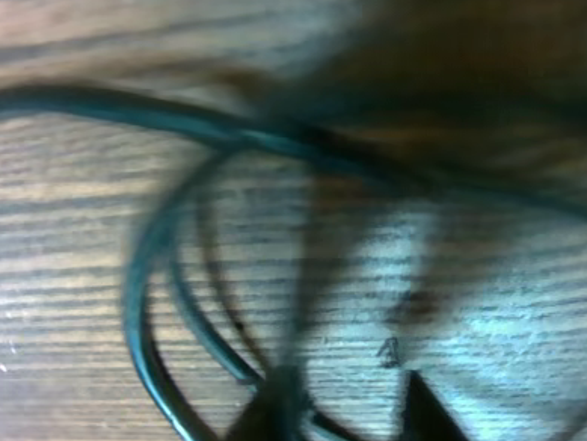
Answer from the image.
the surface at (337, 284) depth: 97 millimetres.
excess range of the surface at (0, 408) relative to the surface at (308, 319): 44 millimetres.
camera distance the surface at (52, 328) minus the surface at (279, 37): 49 millimetres.
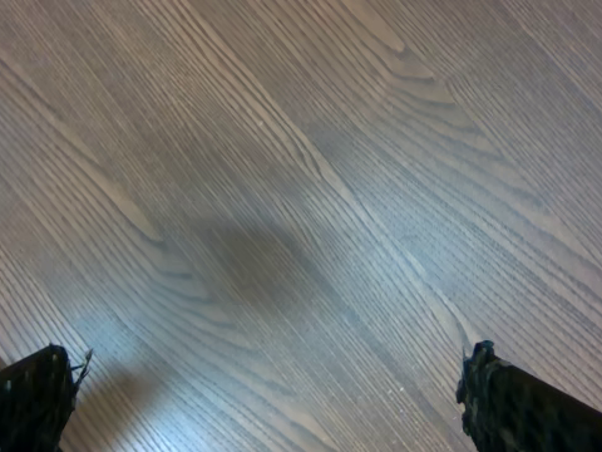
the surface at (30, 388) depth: 77 millimetres.
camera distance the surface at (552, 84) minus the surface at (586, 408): 312 millimetres.
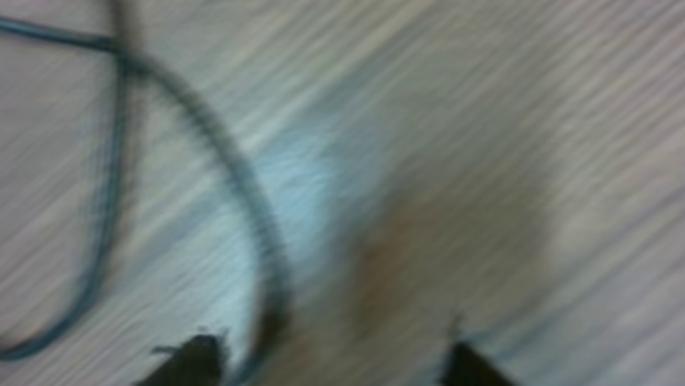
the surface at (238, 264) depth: 137 millimetres.
